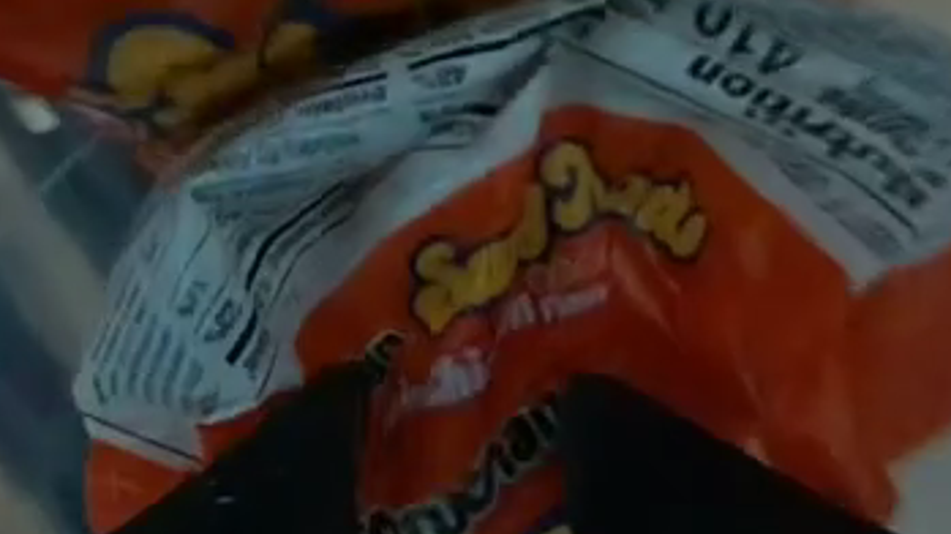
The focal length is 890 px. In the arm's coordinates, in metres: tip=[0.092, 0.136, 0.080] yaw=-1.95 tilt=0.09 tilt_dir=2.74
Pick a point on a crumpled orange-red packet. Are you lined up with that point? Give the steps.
Crumpled orange-red packet: pixel (606, 281)
Where the gripper would land: (474, 415)
Gap right in the image ≈ 0.017 m
Gap up in the image ≈ 0.015 m
Image right, in the arm's axes = (cos(yaw), sin(yaw)) = (cos(-1.95), sin(-1.95)) = (-0.370, -0.929)
Image up, in the arm's axes = (-sin(yaw), cos(yaw)) = (0.929, -0.370)
Move = gap right × image right + gap up × image up = 0.017 × (-0.370, -0.929) + 0.015 × (0.929, -0.370) = (0.008, -0.021) m
Goal = tip + move = (0.092, 0.136) + (0.008, -0.021) = (0.100, 0.115) m
Length of the move = √(0.008² + (-0.021)²) = 0.022 m
Lined up (within 0.02 m)? 0.022 ≥ 0.02, so no
